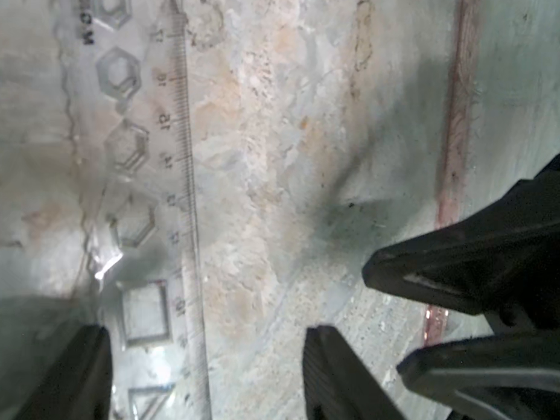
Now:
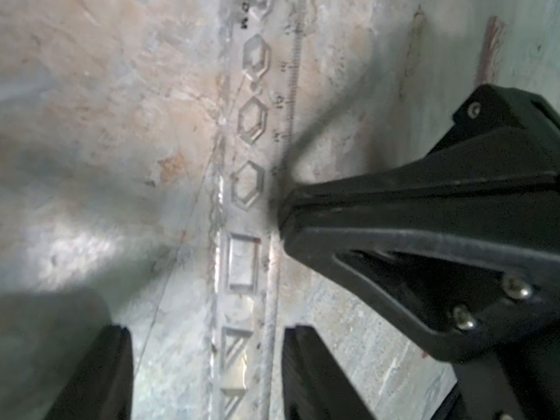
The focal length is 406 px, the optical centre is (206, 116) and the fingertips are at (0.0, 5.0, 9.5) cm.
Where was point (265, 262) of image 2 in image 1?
[179, 305]
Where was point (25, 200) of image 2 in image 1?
out of view
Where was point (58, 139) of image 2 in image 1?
out of view
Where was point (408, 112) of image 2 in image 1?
[365, 110]
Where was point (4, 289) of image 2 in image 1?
out of view
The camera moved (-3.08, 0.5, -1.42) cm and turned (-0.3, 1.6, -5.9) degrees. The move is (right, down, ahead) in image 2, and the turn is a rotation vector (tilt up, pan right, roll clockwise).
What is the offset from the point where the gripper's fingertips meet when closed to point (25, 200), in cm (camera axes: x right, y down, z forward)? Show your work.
Same point in image 1: out of view, so can't triangulate
Depth: about 7.8 cm
Right of the camera = (x - centre x) * depth / focal length = (25 - 206) * 7.8 / 406 = -3.5 cm
Down from the camera = (y - centre y) * depth / focal length = (200 - 116) * 7.8 / 406 = 1.6 cm
Offset = (right, down, depth) - fingertips = (-3.5, 1.6, 7.8) - (0.0, 5.0, 9.5) = (-3.5, -3.4, -1.7) cm
Between the fingers? no
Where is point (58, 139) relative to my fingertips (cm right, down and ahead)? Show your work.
Same point in image 1: out of view, so can't triangulate
Depth: about 8.1 cm
Right of the camera = (x - centre x) * depth / focal length = (58 - 206) * 8.1 / 406 = -3.0 cm
Down from the camera = (y - centre y) * depth / focal length = (139 - 116) * 8.1 / 406 = 0.5 cm
Offset = (right, down, depth) - fingertips = (-3.0, 0.5, 8.1) - (0.0, 5.0, 9.5) = (-3.0, -4.5, -1.4) cm
Between the fingers? no
